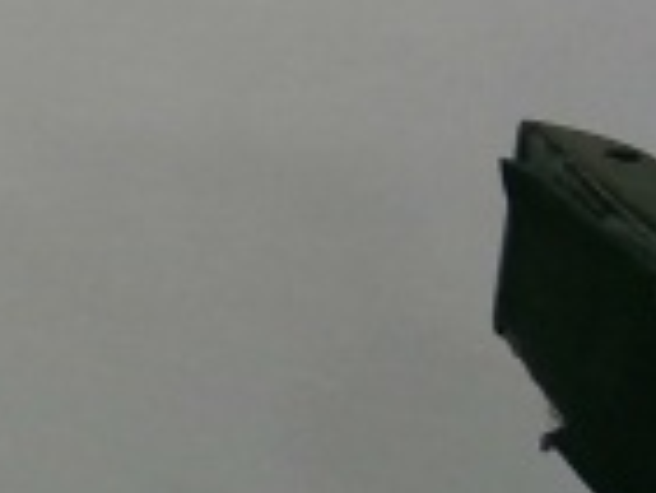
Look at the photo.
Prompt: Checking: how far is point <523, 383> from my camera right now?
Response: ~6.7 inches.

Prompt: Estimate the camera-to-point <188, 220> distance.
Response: ~7.2 inches.

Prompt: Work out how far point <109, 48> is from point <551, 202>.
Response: ~5.4 inches.

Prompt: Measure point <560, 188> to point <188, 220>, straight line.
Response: ~4.0 inches.

